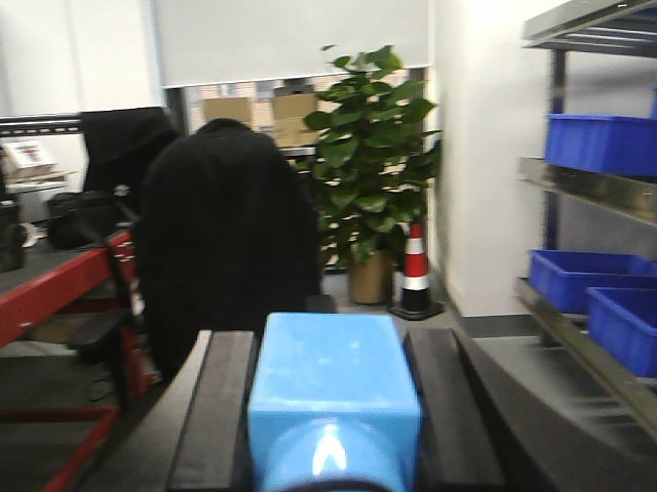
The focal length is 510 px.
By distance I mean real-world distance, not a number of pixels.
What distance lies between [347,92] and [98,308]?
174.7cm

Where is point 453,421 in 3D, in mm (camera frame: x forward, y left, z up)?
(83, -20, -31)

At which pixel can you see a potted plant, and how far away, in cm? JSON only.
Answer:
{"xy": [374, 155], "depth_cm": 275.1}

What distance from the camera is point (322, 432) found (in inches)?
3.17

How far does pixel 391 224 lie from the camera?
2675 millimetres

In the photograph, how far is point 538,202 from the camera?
2.308m

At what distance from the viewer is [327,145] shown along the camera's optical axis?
2741mm

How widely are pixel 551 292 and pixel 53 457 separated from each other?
76.12 inches

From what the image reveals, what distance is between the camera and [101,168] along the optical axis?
2039 millimetres

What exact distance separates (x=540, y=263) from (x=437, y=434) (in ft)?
7.236

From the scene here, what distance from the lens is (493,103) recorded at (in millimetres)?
2260

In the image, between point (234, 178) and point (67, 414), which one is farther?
point (67, 414)

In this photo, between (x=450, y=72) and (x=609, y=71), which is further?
(x=450, y=72)

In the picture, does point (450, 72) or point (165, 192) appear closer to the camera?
point (165, 192)

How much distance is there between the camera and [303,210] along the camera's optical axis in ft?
5.013

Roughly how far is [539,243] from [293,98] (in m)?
1.577

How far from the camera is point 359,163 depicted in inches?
108.43

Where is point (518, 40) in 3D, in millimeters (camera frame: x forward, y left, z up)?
(2186, -815, 811)

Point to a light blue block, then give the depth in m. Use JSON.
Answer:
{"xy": [333, 373], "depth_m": 0.092}
